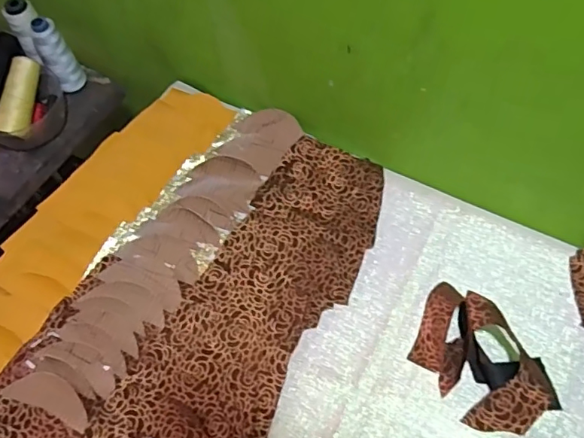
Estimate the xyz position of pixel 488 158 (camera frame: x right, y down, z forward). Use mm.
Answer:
(219, -67, 580)

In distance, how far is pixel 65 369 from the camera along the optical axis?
55.9 centimetres

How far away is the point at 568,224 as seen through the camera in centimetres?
58.4

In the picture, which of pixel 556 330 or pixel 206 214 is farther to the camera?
pixel 206 214

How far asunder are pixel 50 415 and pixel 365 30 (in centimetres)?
51.1

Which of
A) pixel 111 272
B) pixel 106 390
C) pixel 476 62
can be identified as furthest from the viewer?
pixel 111 272

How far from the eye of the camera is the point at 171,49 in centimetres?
74.4

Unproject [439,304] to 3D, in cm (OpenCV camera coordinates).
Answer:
(15.9, 9.2, 56.2)

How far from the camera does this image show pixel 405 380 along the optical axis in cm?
54.8

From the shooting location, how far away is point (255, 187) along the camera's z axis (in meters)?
0.665

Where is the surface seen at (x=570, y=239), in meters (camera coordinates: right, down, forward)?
(0.319, 0.024, 0.600)

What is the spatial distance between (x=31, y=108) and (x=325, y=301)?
483 mm

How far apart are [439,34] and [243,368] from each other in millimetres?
387

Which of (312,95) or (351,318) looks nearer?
(351,318)

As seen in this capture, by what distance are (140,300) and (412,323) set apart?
30.9cm

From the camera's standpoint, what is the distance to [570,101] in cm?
46.0

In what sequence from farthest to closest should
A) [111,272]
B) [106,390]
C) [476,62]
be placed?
[111,272] > [106,390] > [476,62]

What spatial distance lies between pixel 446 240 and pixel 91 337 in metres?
0.423

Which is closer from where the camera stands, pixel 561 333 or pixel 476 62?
pixel 476 62

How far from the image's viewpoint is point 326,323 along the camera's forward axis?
0.581m

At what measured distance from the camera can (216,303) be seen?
0.590 meters

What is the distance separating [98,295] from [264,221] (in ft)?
0.692

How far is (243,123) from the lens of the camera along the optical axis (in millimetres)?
714
